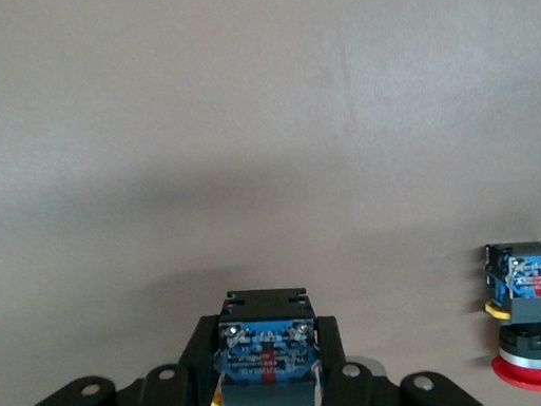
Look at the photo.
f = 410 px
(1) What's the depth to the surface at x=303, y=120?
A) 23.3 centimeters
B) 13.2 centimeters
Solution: A) 23.3 centimeters
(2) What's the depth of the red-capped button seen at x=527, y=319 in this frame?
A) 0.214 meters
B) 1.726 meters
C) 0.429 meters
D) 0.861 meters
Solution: A) 0.214 meters
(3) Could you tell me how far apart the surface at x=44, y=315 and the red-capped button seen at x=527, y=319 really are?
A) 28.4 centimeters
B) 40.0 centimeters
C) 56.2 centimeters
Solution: A) 28.4 centimeters
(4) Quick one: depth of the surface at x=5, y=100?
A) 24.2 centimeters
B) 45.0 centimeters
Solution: A) 24.2 centimeters
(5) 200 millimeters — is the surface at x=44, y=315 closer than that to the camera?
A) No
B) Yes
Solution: A) No
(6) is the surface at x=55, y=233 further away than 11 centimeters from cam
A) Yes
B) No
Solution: A) Yes
